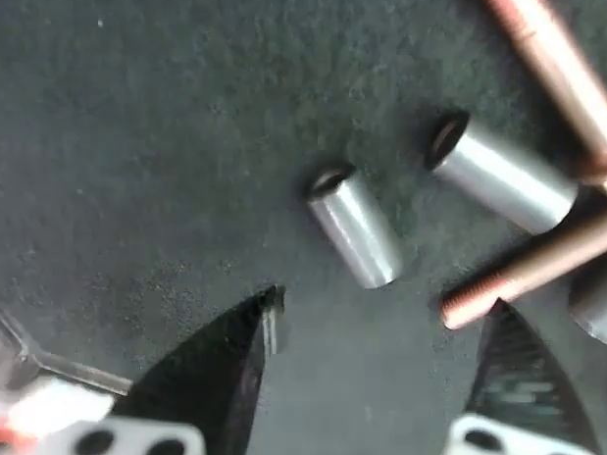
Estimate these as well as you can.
pixel column 294, row 27 vs the counter at column 135, row 140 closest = Pixel column 294, row 27
pixel column 433, row 35 vs pixel column 514, row 267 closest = Pixel column 433, row 35
sensor-to-sleeve at column 354, row 225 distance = 136 millimetres
camera range to pixel column 589, row 248 = 132 millimetres
point-to-point distance pixel column 249, row 100–pixel column 514, row 267 = 99 millimetres
pixel column 312, row 85 range from camera = 126 millimetres
depth reading for pixel column 554, row 267 = 138 millimetres
pixel column 249, row 100 camera distance = 130 millimetres
